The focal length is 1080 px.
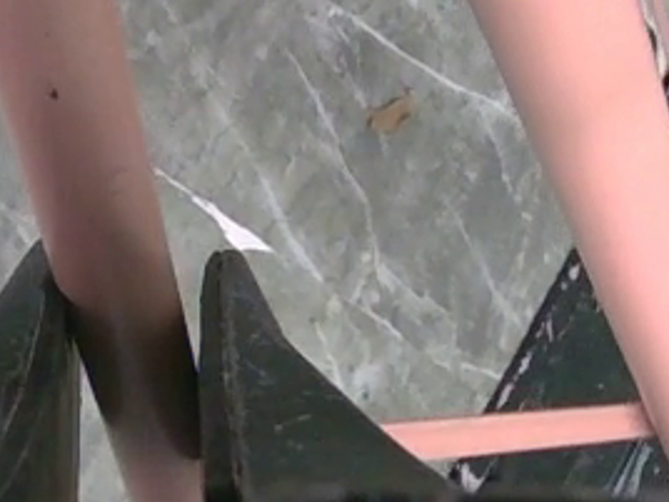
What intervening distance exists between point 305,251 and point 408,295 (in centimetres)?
4.2

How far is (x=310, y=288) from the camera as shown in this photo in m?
0.36

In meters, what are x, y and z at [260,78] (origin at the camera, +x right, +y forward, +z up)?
(-0.024, 0.340, 0.055)

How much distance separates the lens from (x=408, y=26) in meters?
0.36

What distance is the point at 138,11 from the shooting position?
1.044ft

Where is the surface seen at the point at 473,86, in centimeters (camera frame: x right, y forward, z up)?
(4.7, 37.9, 5.8)

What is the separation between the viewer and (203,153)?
334 millimetres

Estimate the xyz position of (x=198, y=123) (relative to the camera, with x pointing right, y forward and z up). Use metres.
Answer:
(-0.043, 0.332, 0.040)

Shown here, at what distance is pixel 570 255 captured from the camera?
15.98 inches

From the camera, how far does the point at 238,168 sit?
1.116 ft

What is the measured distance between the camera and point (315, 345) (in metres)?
0.36

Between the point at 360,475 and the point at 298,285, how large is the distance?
1.050ft

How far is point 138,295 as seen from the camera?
0.383 feet

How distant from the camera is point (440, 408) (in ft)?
1.27

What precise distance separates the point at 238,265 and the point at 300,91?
217 millimetres
